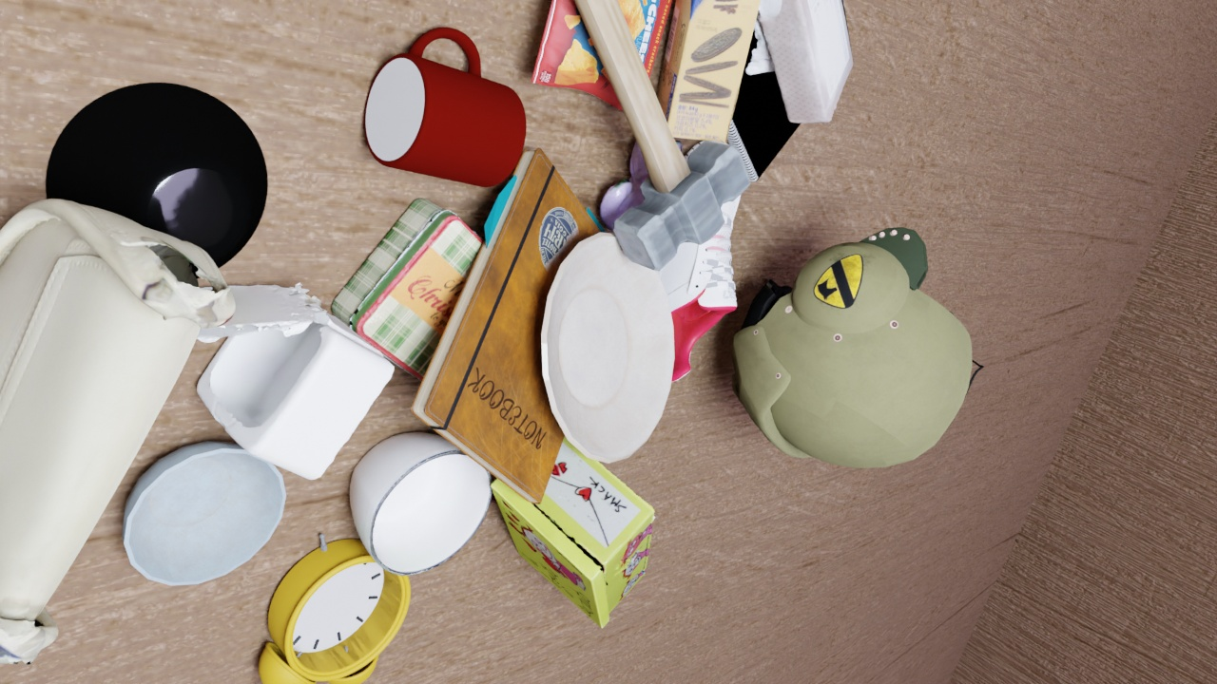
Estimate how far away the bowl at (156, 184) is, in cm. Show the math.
Opposite edges: (63, 128), (264, 209)
True size ≈ 12.5 cm
Size in pixels = sqrt((264 - 63)^2 + (209 - 128)^2) = 217 px
Focal length ≈ 870 px
Depth = focal length * true size / size in pixels = 870 * 12.5 / 217 = 50.1 cm
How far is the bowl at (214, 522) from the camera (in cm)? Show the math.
Opposite edges: (123, 514), (282, 513)
True size ≈ 11.0 cm
Size in pixels = sqrt((282 - 123)^2 + (514 - 513)^2) = 159 px
Depth = focal length * true size / size in pixels = 870 * 11.0 / 159 = 60.2 cm
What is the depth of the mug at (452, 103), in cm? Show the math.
Opposite edges: (364, 114), (525, 114)
True size ≈ 11.0 cm
Size in pixels = 525 - 364 = 161 px
Depth = focal length * true size / size in pixels = 870 * 11.0 / 161 = 59.4 cm
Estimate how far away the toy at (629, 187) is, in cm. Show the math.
Opposite edges: (644, 158), (603, 224)
True size ≈ 6.9 cm
Size in pixels = sqrt((644 - 603)^2 + (224 - 158)^2) = 78 px
Depth = focal length * true size / size in pixels = 870 * 6.9 / 78 = 77.0 cm
